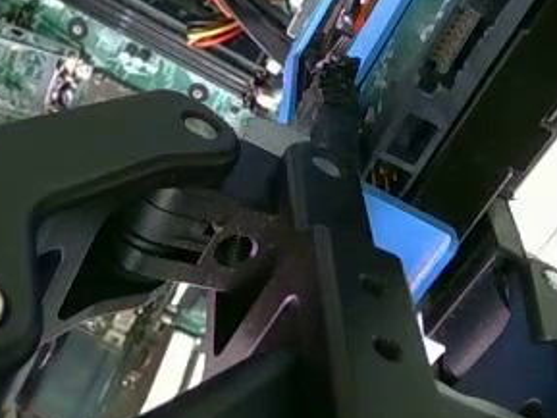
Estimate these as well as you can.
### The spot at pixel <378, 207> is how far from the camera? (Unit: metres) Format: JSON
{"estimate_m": 0.125}

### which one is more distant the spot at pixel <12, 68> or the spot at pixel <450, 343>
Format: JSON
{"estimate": "spot at pixel <12, 68>"}

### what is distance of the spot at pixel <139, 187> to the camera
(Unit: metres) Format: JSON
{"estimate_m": 0.097}

